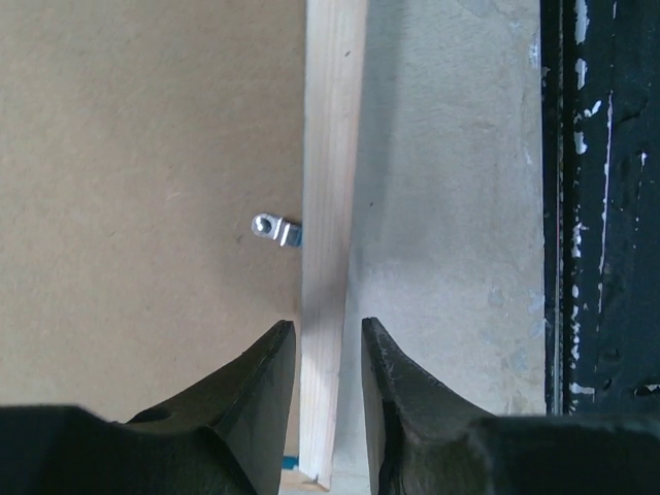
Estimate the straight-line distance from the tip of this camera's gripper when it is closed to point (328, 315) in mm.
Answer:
8

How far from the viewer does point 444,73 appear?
0.126 meters

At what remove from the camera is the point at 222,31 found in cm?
12.1

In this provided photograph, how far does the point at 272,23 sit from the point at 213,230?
0.223 feet

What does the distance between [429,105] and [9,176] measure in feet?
0.449

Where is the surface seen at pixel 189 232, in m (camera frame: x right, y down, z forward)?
(-0.048, -0.005, 0.154)

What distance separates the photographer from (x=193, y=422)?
6.7 centimetres

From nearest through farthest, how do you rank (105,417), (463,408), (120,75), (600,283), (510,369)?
1. (463,408)
2. (120,75)
3. (600,283)
4. (510,369)
5. (105,417)

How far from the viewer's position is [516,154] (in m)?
0.137

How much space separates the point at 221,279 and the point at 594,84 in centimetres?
13.6

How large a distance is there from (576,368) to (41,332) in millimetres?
218

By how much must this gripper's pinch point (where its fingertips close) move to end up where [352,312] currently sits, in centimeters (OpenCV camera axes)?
(0.9, -0.1, 2.3)

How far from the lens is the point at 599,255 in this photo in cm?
15.0

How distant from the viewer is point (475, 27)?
12.0 centimetres

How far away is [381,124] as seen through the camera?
134mm

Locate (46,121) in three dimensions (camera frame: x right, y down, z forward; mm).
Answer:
(-86, -38, 138)

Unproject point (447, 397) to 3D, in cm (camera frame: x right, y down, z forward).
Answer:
(2.2, 2.8, 8.0)

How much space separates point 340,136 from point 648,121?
9.2 centimetres

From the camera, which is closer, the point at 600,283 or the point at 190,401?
the point at 190,401

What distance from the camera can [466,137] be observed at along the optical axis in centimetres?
13.5

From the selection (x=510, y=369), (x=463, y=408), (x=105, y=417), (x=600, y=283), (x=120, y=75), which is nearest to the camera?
(x=463, y=408)

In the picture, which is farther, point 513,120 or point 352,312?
point 352,312

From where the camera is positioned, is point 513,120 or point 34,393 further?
point 34,393

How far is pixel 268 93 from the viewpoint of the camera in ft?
0.423

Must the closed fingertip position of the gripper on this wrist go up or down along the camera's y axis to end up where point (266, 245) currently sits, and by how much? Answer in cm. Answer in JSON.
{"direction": "up", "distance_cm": 2.7}

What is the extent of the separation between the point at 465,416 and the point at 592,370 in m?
0.137

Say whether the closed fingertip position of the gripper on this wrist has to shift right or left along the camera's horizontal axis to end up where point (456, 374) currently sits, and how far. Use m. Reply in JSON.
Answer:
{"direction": "right", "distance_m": 0.054}
